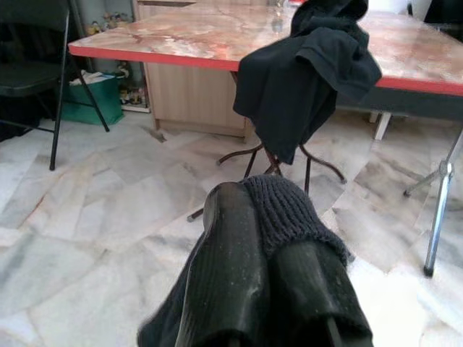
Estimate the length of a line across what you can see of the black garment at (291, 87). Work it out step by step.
Actual size ≈ 27.4 cm
Edge pixels: (253, 123), (358, 27)
Apparent size = √((358 − 253)² + (123 − 27)²) = 142 px
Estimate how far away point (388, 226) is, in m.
1.175
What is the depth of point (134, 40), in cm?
64.4
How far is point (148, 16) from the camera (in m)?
1.355
